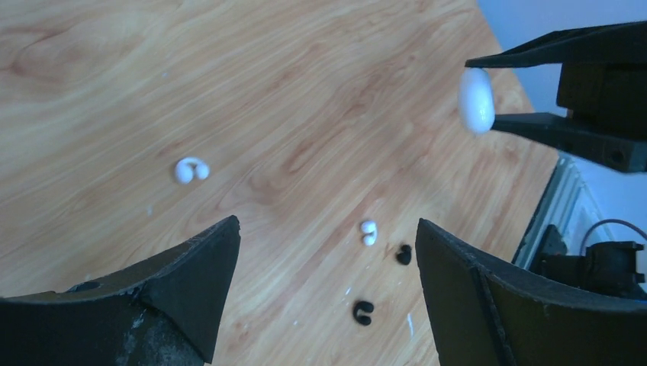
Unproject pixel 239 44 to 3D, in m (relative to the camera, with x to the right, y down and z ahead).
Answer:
(-0.096, -0.151, 0.349)

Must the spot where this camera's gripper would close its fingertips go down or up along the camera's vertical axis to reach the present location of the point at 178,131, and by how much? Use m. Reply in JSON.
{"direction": "up", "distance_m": 0.068}

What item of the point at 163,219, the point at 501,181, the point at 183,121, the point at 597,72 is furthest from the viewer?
the point at 501,181

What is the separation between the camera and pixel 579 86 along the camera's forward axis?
0.253 metres

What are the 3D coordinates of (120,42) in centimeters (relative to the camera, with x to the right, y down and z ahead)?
(-18.4, -12.7, 28.8)

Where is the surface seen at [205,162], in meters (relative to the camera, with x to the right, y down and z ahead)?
(-0.117, -0.022, 0.310)

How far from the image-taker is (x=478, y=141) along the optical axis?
21.99 inches

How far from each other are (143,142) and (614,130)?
36.3cm

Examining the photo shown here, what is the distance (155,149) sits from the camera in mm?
289

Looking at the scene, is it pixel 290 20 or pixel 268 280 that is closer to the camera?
pixel 268 280

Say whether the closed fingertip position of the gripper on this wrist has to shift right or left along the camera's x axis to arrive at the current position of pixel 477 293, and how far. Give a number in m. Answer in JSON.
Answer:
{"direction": "right", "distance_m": 0.041}

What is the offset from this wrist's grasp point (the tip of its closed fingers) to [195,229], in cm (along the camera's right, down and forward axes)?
(-11.9, 2.1, 14.7)

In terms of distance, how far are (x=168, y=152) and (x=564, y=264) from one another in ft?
2.036

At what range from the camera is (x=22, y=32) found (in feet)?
0.827

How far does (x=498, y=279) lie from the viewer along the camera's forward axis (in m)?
0.083

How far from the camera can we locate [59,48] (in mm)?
263

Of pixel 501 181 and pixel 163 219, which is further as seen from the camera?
pixel 501 181

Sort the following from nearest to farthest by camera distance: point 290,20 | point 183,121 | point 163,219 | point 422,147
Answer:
point 163,219, point 183,121, point 290,20, point 422,147

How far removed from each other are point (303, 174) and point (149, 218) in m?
0.156

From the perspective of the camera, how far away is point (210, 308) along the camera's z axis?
0.376 ft

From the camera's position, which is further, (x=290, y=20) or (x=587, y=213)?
(x=587, y=213)

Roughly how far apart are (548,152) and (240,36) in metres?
0.661

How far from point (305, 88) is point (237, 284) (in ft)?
0.748

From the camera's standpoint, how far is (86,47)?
0.896 ft

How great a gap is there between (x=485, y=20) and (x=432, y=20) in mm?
175

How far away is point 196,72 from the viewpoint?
0.320m

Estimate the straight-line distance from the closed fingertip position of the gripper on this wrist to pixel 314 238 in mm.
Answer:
215
